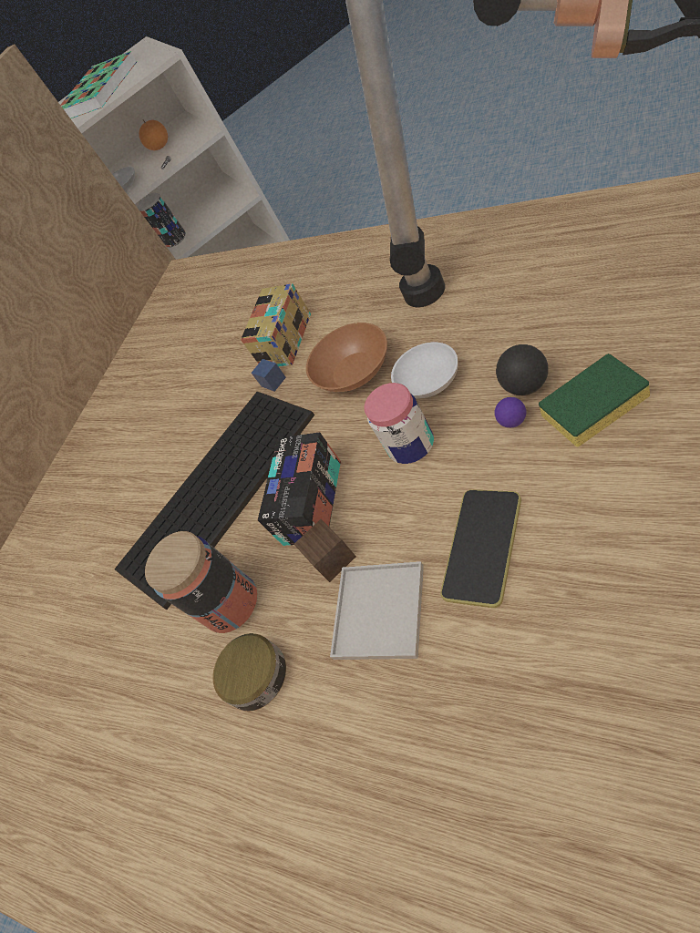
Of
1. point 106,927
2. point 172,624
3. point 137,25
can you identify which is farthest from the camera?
point 137,25

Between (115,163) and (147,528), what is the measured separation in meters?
1.168

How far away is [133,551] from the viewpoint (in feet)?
3.230

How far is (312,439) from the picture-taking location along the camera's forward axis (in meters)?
0.887

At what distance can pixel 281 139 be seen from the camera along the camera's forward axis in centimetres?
310.7

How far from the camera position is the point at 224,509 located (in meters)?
0.962

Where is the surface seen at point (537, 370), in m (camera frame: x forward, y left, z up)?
(0.831, -0.237, 0.121)

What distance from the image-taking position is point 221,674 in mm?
782

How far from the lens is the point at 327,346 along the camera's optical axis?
105.7 centimetres

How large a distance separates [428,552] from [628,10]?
64.6 centimetres

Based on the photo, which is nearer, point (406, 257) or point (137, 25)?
point (406, 257)

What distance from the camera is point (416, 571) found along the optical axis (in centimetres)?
79.2

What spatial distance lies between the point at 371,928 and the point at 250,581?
0.404 metres

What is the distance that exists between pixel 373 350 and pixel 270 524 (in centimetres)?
34.7

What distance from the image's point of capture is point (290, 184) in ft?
9.276

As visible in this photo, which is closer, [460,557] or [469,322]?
[460,557]

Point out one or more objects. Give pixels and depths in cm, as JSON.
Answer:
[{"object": "phone", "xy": [481, 548], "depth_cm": 76.9}, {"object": "jar", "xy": [398, 423], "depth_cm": 82.7}]

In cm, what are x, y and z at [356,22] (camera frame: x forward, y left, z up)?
(74.4, -0.8, 50.2)
